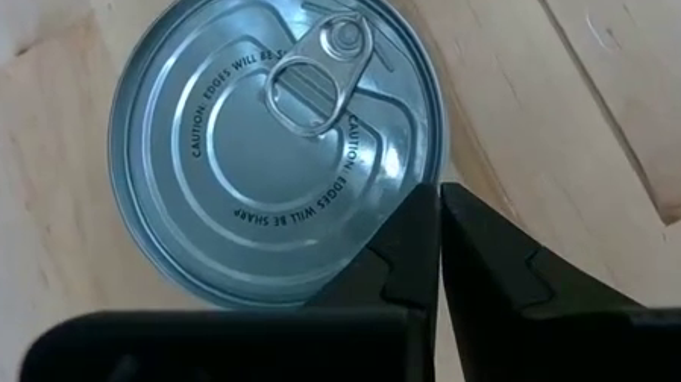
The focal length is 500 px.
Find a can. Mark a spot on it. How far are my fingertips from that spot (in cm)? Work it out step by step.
Where the fingertips would meet: at (448, 211), depth: about 10.9 cm
Can: at (276, 138), depth: about 12.3 cm
Forward = object depth - fingertip depth = 12.3 - 10.9 = 1.4 cm
Right of the fingertips: about -4.1 cm
Down from the fingertips: about -1.6 cm
Distance = sqrt(forward^2 + right^2 + down^2) = sqrt(1.4^2 + (-4.1)^2 + (-1.6)^2) = 4.6 cm
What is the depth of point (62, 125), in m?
0.166
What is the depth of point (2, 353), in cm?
16.2
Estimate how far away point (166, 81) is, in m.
0.123
